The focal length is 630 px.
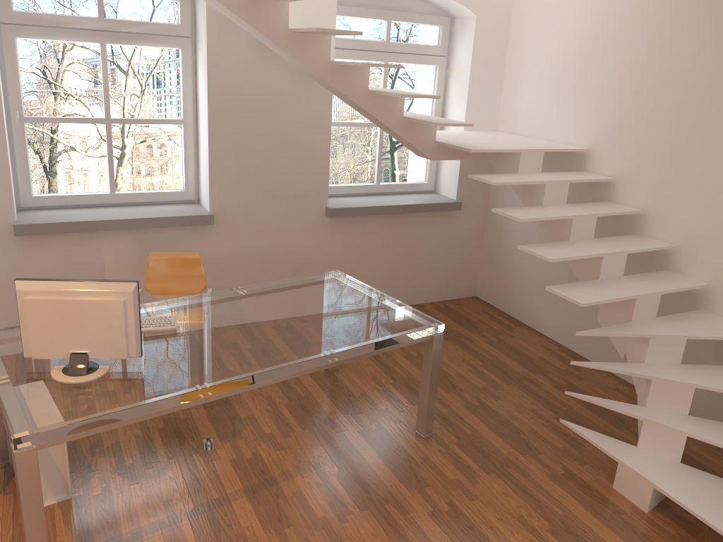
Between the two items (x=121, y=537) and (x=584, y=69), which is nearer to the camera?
(x=121, y=537)

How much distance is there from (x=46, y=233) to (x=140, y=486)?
1.96 metres

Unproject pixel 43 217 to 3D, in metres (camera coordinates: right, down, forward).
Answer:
(-2.22, -0.38, 4.36)

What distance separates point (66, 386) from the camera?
2.72 metres

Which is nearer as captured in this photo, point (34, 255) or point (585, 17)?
point (34, 255)

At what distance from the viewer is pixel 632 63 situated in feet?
14.5

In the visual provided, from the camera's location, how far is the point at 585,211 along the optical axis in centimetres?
430

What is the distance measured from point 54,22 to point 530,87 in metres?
3.70

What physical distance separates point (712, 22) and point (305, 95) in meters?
2.79

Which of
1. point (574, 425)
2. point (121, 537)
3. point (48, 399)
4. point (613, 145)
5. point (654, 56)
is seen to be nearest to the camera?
point (48, 399)

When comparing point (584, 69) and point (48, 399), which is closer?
point (48, 399)

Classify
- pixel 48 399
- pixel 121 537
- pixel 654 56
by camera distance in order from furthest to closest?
pixel 654 56, pixel 121 537, pixel 48 399

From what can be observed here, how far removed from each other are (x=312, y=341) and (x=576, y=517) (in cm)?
164

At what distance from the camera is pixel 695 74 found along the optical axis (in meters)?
4.02

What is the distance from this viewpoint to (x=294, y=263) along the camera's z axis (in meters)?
5.26

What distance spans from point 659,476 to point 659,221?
184 centimetres

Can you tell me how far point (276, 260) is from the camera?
5.17 metres

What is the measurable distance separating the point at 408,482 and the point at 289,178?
2606 mm

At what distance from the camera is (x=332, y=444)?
371 cm

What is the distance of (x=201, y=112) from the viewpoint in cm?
472

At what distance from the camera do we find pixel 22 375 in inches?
110

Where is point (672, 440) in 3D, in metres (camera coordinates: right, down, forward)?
(1.71, 0.93, 3.43)

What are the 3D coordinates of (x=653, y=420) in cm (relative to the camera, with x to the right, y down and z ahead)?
(162, 83, 347)
